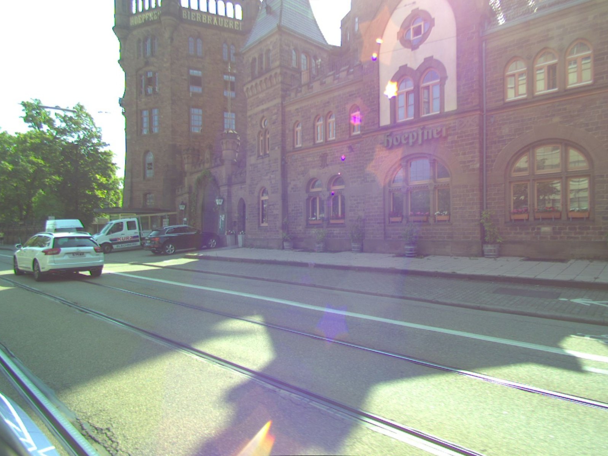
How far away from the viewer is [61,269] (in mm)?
10828

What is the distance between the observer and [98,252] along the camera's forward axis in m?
11.5

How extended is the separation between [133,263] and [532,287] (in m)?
16.9

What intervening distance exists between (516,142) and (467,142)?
1571mm

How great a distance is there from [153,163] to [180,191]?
4.50 meters

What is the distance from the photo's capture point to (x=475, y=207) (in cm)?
1343

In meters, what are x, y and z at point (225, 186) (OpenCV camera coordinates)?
(-5.21, -2.70, 25.38)

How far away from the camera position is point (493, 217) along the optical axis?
1342 cm

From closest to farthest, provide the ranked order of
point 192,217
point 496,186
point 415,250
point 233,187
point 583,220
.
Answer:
point 583,220 → point 496,186 → point 415,250 → point 233,187 → point 192,217

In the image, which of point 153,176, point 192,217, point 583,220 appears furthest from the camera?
point 153,176

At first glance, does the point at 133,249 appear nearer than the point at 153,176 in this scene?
Yes

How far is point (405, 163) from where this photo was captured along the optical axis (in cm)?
1553

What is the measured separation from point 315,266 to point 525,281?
275 inches

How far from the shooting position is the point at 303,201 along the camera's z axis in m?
20.0

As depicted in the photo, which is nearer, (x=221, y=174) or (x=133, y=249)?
(x=221, y=174)

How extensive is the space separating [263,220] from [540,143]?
14.5 meters

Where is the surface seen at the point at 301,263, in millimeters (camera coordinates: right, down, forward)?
(-101, 1325, 14422)

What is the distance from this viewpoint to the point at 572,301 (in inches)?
291

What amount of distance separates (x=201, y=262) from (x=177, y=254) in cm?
512

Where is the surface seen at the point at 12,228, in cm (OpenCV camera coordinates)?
(-3721, 1, 4982)

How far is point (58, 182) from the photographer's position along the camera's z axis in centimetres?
5847

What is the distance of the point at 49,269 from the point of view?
10.9 m

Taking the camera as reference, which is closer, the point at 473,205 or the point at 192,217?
the point at 473,205
